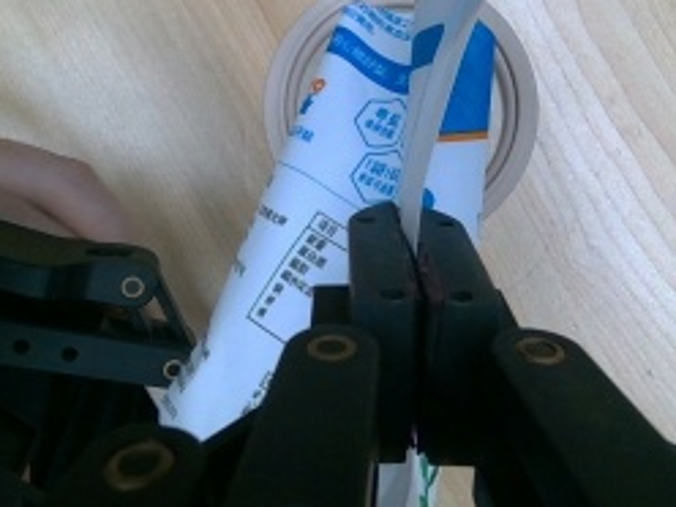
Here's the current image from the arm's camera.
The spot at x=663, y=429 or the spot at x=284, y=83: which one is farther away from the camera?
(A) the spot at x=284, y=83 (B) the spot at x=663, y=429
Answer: B
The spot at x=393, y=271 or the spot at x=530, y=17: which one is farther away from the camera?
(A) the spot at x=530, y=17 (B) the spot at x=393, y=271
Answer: A
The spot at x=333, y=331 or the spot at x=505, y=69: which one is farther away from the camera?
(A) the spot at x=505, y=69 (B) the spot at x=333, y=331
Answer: A
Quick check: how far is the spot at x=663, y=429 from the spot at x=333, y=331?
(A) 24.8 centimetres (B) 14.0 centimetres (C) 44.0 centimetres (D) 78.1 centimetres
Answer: A
